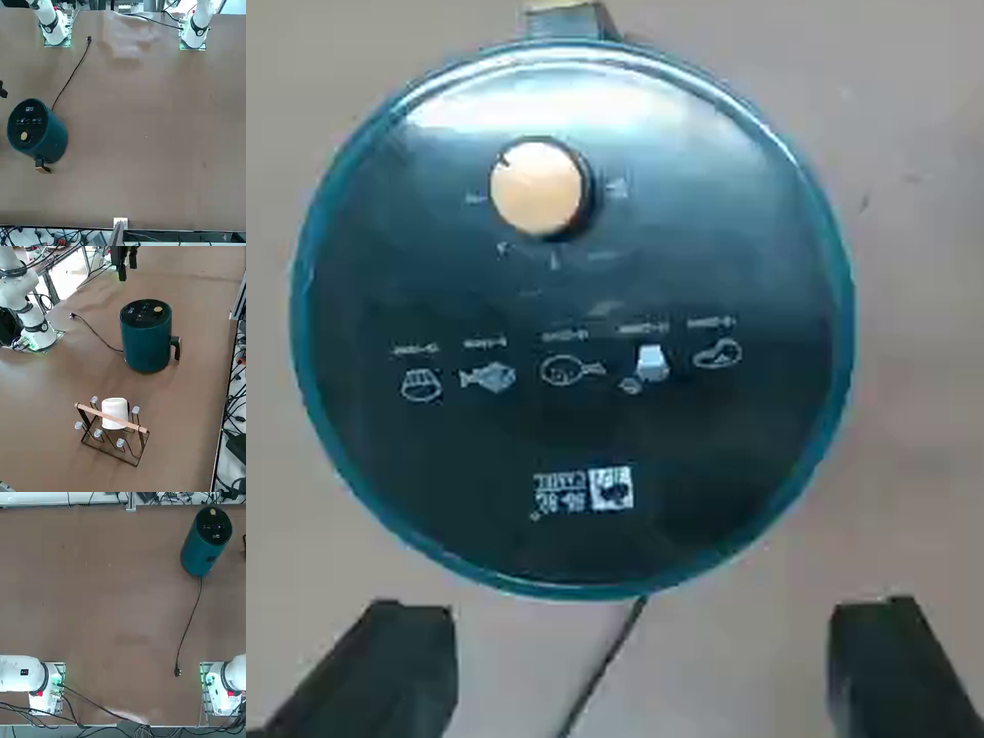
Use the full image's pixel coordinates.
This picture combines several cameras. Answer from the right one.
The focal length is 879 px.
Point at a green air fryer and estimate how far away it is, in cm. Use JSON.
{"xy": [573, 320], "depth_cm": 31.9}
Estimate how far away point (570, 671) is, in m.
0.62
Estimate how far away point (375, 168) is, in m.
0.31
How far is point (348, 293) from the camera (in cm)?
32.1
